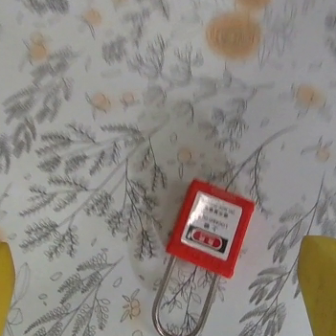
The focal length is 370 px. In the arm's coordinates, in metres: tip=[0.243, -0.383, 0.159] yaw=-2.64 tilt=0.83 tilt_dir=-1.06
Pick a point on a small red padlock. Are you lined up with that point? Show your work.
Small red padlock: pixel (210, 228)
Going straight down, the gripper lands at: (154, 265)
Offset right in the picture: about 0.032 m
Offset up in the picture: about 0.018 m
Picture right, in the arm's axes = (cos(yaw), sin(yaw)) = (cos(-2.64), sin(-2.64)) = (-0.877, -0.481)
Picture up, in the arm's axes = (-sin(yaw), cos(yaw)) = (0.481, -0.877)
Move = offset right * picture right + offset up * picture up = 0.032 * (-0.877, -0.481) + 0.018 * (0.481, -0.877) = (-0.019, -0.031) m
Target = tip + move = (0.243, -0.383) + (-0.019, -0.031) = (0.224, -0.414) m
Length of the move = sqrt((-0.019)^2 + (-0.031)^2) = 0.036 m
Lined up (within 0.02 m)? 0.036 >= 0.02, so no
